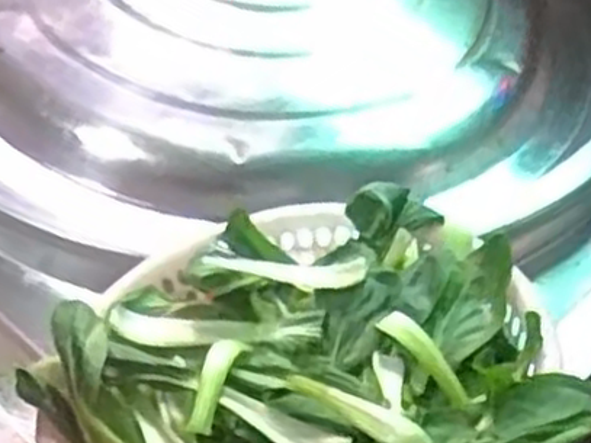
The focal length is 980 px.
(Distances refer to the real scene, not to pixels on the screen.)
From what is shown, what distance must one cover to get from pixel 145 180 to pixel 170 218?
3.7 centimetres

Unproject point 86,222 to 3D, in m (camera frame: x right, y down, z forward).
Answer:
(-0.176, 0.001, 0.822)

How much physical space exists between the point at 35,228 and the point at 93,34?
219mm

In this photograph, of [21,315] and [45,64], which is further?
[45,64]

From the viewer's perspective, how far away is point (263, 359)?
0.585m

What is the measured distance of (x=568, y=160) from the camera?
2.923ft

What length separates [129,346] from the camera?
588mm

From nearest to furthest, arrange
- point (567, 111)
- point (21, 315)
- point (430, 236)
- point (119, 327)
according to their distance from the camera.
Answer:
1. point (119, 327)
2. point (430, 236)
3. point (21, 315)
4. point (567, 111)

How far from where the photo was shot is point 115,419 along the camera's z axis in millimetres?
562

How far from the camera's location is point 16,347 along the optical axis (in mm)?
752

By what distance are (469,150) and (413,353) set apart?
1.270ft

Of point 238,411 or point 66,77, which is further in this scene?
point 66,77

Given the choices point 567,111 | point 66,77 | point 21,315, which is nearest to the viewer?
point 21,315

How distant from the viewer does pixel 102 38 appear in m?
0.874

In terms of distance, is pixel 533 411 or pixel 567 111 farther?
pixel 567 111

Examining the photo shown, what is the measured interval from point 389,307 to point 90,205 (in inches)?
12.52

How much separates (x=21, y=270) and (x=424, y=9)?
1.601ft

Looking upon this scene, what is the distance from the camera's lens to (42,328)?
0.754 meters

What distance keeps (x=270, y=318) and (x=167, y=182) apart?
0.741ft

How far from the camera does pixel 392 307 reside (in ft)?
1.978

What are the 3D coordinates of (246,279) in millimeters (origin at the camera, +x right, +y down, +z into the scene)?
(-32, 38, 632)

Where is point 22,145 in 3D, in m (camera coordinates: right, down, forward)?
(-0.227, -0.063, 0.814)

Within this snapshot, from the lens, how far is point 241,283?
0.631 metres
